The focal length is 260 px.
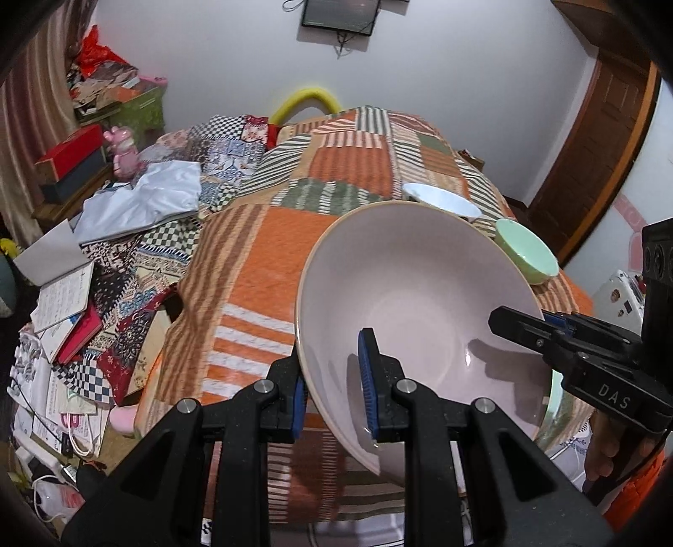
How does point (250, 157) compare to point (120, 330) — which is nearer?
point (120, 330)

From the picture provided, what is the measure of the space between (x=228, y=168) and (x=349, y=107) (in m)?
0.989

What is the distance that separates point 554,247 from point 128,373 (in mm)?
2610

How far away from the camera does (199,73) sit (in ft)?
3.469

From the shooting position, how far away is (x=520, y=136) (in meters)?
1.503

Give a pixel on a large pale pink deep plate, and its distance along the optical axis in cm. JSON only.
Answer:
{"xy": [412, 294], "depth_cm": 16.3}

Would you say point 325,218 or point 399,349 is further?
point 325,218

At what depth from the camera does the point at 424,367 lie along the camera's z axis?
0.465 ft

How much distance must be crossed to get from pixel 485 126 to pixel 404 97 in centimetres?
69.0

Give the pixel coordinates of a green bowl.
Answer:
(525, 252)

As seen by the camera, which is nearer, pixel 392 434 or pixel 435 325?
pixel 392 434

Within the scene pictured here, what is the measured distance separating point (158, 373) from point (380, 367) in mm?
307

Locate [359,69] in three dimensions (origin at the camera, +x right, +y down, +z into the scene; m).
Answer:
(0.128, -1.212, 1.194)

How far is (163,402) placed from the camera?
17.7 centimetres

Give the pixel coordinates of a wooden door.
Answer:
(597, 139)

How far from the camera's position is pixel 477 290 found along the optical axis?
0.528ft

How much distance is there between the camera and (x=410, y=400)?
2.72 inches

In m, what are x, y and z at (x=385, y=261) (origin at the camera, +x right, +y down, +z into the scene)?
(0.029, -0.006, 0.155)

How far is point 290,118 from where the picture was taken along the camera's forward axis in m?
1.396

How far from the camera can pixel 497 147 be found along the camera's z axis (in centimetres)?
160.4
